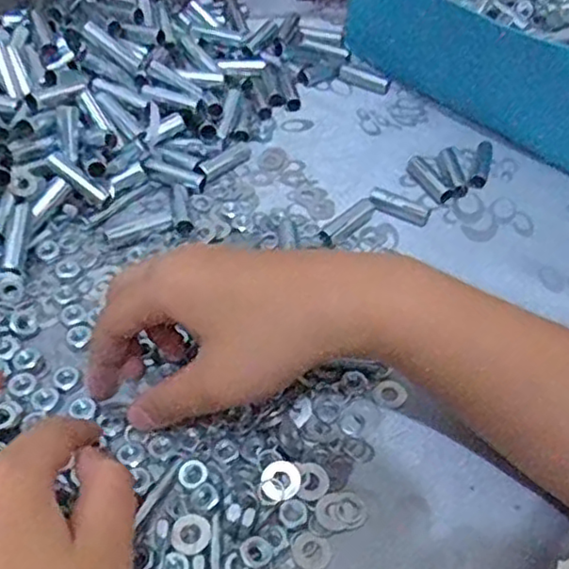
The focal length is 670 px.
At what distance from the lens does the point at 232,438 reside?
0.30 m

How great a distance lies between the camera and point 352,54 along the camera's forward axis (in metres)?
0.53

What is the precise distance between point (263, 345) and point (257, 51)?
332 millimetres

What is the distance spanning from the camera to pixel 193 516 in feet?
0.90

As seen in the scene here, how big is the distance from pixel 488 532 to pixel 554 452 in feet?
0.15

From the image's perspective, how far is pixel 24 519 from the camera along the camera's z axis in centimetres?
21.0

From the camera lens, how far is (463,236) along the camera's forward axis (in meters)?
0.41

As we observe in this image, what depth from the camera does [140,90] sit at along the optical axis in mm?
453

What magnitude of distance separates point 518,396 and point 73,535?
0.579 ft

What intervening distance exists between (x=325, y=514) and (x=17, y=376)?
16.1 cm

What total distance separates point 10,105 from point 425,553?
346 millimetres

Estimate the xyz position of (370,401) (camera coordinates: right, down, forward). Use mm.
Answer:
(42, 57, 320)

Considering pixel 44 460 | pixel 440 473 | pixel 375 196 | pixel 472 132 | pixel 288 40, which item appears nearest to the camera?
pixel 44 460

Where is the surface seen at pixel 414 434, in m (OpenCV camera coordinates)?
(0.062, 0.071, 0.310)

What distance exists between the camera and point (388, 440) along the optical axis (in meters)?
0.31

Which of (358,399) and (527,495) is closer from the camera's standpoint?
(527,495)

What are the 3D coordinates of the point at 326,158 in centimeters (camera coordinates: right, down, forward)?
(2.9, -8.3, 45.6)

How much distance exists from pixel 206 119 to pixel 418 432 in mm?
257

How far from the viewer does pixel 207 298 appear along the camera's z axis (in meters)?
0.27

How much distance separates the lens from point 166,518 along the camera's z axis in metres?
0.28

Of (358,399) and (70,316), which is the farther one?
(70,316)

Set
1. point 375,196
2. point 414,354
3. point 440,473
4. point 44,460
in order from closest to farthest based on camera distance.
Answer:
point 44,460 < point 414,354 < point 440,473 < point 375,196

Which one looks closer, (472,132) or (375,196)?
(375,196)
